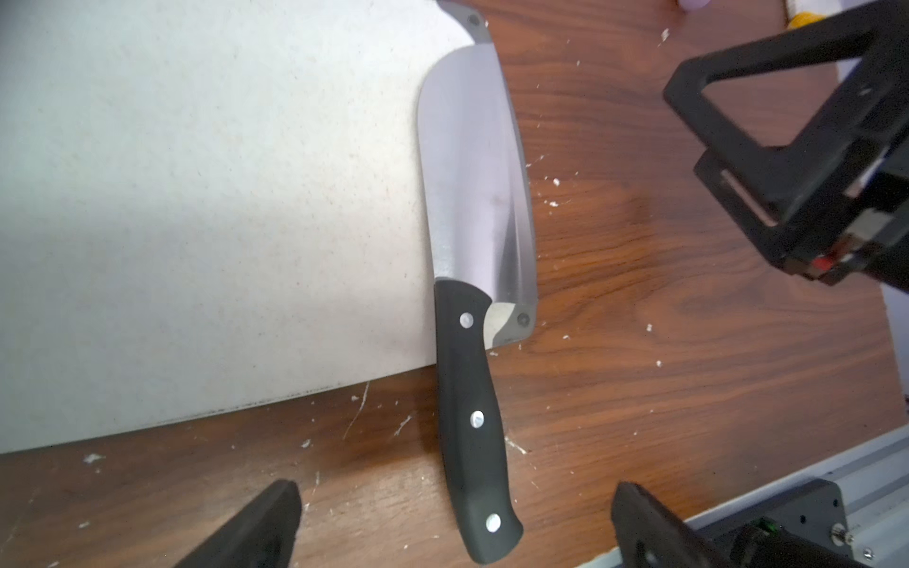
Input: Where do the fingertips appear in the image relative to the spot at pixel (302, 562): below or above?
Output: Above
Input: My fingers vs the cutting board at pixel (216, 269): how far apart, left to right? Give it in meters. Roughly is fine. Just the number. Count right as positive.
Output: -0.12
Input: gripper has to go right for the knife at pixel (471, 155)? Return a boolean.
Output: True
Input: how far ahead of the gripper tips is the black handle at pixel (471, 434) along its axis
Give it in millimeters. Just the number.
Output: 51
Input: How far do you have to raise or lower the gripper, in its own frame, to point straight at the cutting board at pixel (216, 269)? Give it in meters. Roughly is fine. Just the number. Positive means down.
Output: -0.03
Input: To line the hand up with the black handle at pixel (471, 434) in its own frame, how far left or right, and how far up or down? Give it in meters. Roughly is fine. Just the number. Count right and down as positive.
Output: 0.01, 0.04
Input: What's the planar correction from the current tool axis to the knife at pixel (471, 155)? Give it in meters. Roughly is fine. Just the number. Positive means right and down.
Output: 0.01, -0.08
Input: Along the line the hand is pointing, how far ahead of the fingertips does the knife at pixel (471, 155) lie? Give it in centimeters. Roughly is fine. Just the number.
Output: 15
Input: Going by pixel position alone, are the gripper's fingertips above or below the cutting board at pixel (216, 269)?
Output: Below
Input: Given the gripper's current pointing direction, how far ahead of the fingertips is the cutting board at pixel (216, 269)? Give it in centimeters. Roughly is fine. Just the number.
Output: 8
